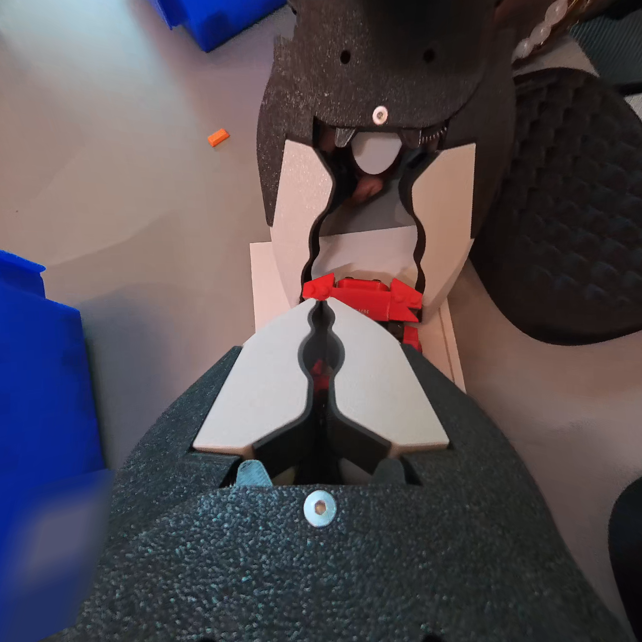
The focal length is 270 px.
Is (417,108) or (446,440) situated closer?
(446,440)

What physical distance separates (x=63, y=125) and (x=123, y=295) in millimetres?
168

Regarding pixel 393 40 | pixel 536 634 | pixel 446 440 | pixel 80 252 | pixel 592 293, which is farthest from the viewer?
pixel 80 252

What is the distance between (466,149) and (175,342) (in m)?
0.195

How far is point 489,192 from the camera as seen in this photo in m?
0.119

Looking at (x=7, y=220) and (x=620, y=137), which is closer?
(x=620, y=137)

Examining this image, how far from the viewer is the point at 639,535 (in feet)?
0.442

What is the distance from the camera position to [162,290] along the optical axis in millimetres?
192

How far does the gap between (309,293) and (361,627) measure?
127mm

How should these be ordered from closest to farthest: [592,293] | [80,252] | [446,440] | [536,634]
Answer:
[536,634]
[446,440]
[592,293]
[80,252]

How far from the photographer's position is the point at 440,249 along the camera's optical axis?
13.4 cm

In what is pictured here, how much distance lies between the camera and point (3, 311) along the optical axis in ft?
0.440

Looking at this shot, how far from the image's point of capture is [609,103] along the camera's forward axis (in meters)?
0.173

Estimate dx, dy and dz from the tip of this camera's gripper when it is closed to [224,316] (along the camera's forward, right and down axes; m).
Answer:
(0.041, -0.066, 0.006)

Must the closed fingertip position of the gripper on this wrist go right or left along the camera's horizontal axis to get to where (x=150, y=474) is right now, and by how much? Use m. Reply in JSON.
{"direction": "left", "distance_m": 0.037}

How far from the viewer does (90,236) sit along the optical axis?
0.671 feet

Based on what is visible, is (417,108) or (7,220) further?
(7,220)

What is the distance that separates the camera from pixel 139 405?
17.7 centimetres

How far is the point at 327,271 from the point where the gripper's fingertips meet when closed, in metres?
0.048

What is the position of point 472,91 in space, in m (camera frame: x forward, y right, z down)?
(0.101, 0.057, -0.086)

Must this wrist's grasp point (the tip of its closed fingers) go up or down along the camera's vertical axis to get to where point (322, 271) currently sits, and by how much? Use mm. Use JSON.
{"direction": "up", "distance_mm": 25}

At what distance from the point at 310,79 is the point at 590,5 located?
22.6 cm

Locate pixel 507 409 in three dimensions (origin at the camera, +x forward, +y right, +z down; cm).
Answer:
(16.1, 11.1, 5.3)

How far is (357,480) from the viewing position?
0.155 metres

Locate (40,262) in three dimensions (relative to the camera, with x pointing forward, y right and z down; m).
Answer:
(0.203, -0.211, -0.044)

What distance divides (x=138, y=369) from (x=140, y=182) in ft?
0.477

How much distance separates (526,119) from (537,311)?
12.7 centimetres
